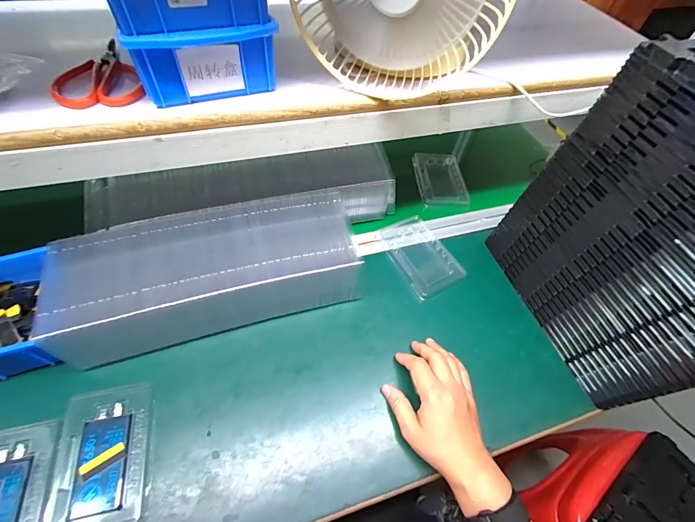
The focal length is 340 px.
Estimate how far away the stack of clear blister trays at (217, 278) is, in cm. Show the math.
Endpoints: (35, 314), (351, 232)
Real size ≈ 41.4 cm
Size in pixels = √((351 - 35)² + (314 - 232)²) = 326 px
Distance from the camera = focal length · real size / size in pixels = 340 · 41.4 / 326 = 43.2 cm
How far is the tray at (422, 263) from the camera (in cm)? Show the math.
Endpoints: (396, 222), (444, 290)
Real size ≈ 12.8 cm
Size in pixels = √((444 - 396)² + (290 - 222)²) = 83 px
Distance from the camera = focal length · real size / size in pixels = 340 · 12.8 / 83 = 52.4 cm
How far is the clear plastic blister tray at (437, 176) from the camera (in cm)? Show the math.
Endpoints: (413, 154), (468, 206)
Real size ≈ 14.0 cm
Size in pixels = √((468 - 413)² + (206 - 154)²) = 76 px
Distance from the camera = focal length · real size / size in pixels = 340 · 14.0 / 76 = 62.6 cm
